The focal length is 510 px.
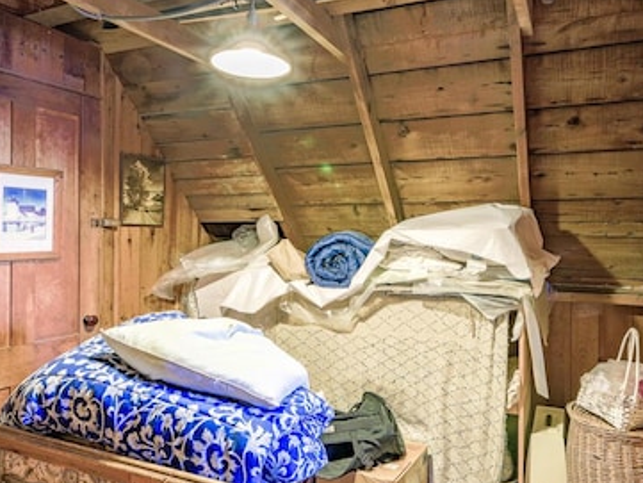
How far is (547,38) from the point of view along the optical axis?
1958 millimetres

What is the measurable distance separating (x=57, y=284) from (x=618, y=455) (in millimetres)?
2543

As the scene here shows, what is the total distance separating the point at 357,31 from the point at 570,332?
6.44 feet

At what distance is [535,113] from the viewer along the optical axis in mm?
2171

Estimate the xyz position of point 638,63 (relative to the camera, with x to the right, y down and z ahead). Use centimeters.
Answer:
(127, -71, 188)

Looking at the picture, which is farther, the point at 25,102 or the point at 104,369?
the point at 25,102

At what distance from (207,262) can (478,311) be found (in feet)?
5.06

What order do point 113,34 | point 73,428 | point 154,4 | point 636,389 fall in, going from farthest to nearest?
point 113,34
point 154,4
point 636,389
point 73,428

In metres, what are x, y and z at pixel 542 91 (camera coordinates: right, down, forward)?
(0.96, -0.65, 2.10)

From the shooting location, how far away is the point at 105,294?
9.16ft

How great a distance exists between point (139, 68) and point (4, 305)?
1.32 m

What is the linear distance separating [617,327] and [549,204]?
81 cm

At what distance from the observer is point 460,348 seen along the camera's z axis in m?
2.34

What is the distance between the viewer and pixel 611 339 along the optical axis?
263cm

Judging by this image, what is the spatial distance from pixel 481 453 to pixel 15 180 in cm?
241

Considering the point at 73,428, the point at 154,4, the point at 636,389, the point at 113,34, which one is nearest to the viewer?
the point at 73,428

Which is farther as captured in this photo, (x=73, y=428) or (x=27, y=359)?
(x=27, y=359)

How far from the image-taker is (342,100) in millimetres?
2469

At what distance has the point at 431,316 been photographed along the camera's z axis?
241cm

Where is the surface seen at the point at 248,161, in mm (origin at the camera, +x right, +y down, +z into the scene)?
(-394, -454, 2930)

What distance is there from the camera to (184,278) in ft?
9.74

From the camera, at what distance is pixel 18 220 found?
2.38 m

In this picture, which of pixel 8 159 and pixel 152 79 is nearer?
pixel 8 159
